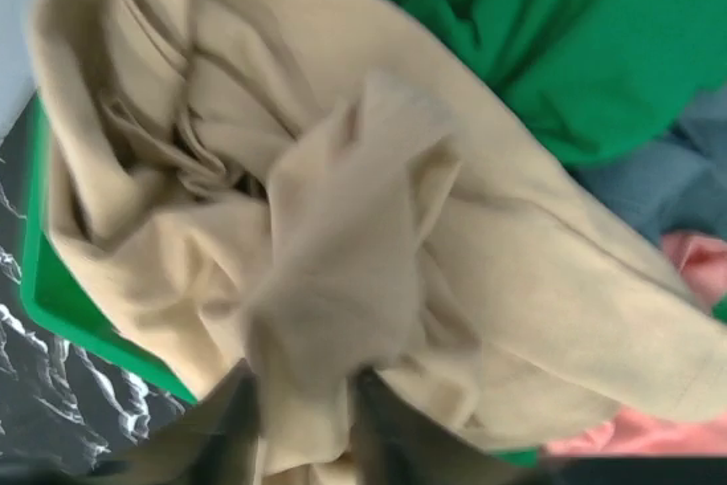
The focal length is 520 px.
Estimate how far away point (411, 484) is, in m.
0.067
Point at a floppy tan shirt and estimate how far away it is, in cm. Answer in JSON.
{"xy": [293, 191], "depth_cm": 15.1}
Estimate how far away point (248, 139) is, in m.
0.174
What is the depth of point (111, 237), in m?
0.161
